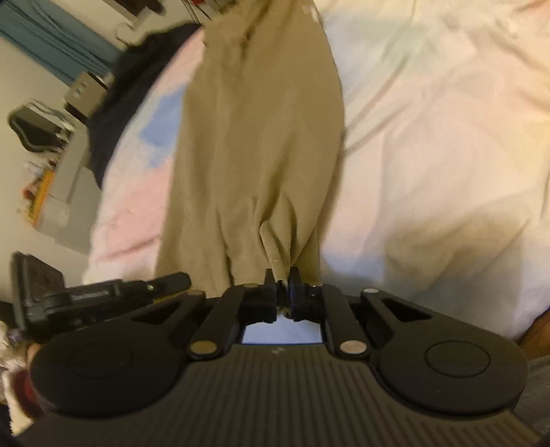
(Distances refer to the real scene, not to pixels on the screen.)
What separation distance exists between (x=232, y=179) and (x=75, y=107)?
1448mm

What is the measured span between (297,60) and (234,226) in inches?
7.74

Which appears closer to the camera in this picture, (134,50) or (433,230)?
(433,230)

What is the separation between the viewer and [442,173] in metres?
0.144

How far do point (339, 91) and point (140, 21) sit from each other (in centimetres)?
188.3

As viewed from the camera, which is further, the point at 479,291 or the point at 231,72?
the point at 231,72

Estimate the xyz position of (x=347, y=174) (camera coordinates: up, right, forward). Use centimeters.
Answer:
(3.0, 5.1, 18.7)

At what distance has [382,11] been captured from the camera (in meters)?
0.232

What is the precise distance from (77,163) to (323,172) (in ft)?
4.756

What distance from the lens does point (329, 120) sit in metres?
0.198

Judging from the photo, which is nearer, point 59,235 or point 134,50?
point 134,50

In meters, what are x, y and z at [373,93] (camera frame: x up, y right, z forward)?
(0.110, 0.085, 0.202)

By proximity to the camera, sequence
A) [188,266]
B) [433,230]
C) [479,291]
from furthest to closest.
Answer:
1. [188,266]
2. [433,230]
3. [479,291]

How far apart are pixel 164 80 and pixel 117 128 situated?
0.179 meters

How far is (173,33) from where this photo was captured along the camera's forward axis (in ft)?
1.778

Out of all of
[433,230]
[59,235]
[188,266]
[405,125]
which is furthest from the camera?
[59,235]

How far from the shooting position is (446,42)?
16.8 cm

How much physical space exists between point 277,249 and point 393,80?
0.184 m

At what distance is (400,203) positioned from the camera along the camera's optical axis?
0.156m

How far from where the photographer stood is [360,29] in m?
0.242

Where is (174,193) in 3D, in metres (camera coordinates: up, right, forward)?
(0.024, -0.117, 0.268)

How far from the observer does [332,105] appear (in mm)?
207

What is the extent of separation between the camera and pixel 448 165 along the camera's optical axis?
0.469 feet
